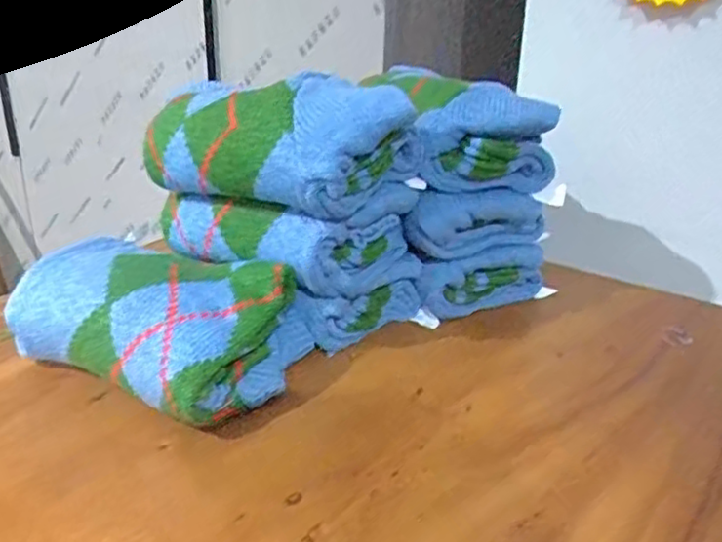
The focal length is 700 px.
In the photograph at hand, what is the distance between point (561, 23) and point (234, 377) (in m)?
0.800

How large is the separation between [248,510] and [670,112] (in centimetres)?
77.1

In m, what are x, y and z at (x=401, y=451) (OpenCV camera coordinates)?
(0.033, 0.149, 0.571)

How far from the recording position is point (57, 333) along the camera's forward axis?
62.7 cm

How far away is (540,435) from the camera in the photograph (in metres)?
0.597

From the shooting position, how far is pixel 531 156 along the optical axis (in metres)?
0.740

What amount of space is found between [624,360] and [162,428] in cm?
47.5

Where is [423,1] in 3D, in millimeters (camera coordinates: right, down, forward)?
(96, -412, 1063)

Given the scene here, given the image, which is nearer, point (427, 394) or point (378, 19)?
point (427, 394)

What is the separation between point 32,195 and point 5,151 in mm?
147

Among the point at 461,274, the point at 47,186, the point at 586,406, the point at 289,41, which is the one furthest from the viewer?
the point at 47,186

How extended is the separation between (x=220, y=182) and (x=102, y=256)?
0.144 metres

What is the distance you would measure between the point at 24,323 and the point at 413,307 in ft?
1.291

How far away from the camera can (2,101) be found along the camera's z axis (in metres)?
1.839

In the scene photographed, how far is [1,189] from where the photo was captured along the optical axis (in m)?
2.002

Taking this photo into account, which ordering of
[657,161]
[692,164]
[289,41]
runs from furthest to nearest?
1. [289,41]
2. [657,161]
3. [692,164]

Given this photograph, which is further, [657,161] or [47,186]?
[47,186]

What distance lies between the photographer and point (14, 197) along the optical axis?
6.497 ft

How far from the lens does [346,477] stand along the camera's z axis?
0.545m

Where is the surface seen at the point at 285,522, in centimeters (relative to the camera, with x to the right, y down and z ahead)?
(-5.4, 17.9, 49.6)

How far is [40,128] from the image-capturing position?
5.830 feet

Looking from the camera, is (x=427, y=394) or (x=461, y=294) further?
(x=461, y=294)

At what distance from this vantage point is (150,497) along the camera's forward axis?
1.696ft
